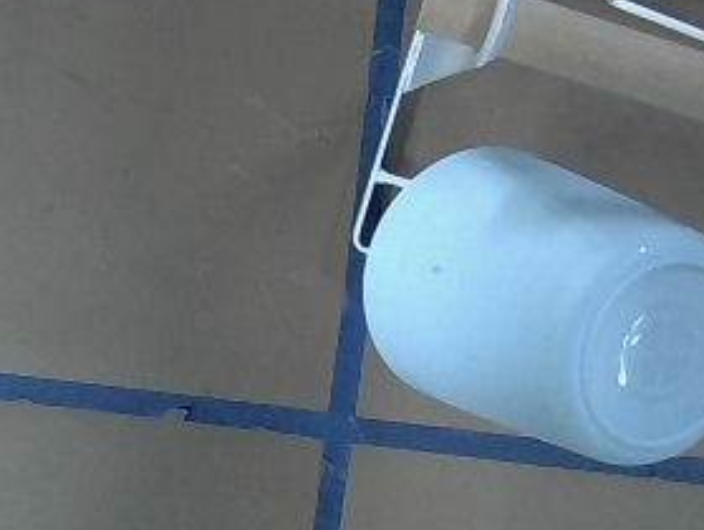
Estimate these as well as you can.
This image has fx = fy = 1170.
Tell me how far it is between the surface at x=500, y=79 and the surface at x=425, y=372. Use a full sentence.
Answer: The vector from the surface at x=500, y=79 to the surface at x=425, y=372 has a length of 5.5 inches.
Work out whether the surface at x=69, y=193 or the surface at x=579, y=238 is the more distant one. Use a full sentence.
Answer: Checking the surface at x=69, y=193 against the surface at x=579, y=238, the farther from the camera turns out to be the surface at x=69, y=193.
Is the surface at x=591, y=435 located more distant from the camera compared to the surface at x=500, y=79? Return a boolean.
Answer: False
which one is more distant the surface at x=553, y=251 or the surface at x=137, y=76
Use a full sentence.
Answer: Given the surface at x=553, y=251 and the surface at x=137, y=76, the farther one from the lens is the surface at x=137, y=76.
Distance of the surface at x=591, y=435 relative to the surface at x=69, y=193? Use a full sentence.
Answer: The direct distance between the surface at x=69, y=193 and the surface at x=591, y=435 works out to 8.7 inches.
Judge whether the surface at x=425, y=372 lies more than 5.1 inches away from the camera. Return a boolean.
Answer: True
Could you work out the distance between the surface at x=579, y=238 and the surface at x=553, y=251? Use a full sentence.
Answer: The actual distance between the surface at x=579, y=238 and the surface at x=553, y=251 is close to 0.3 inches.
